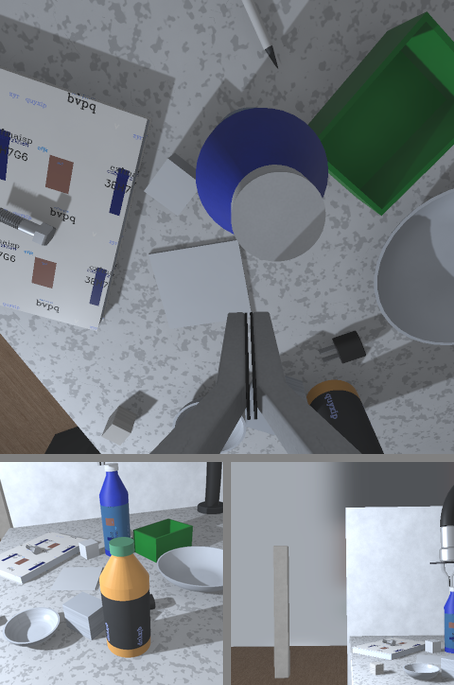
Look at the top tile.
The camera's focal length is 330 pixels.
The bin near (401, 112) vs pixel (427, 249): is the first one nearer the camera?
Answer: Yep.
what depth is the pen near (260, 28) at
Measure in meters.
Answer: 0.26 meters.
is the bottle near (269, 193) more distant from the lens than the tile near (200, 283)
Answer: Nope.
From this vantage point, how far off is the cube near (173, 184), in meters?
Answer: 0.28 meters.
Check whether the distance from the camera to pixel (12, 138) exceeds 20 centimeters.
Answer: Yep.
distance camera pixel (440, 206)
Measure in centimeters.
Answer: 30 centimeters.
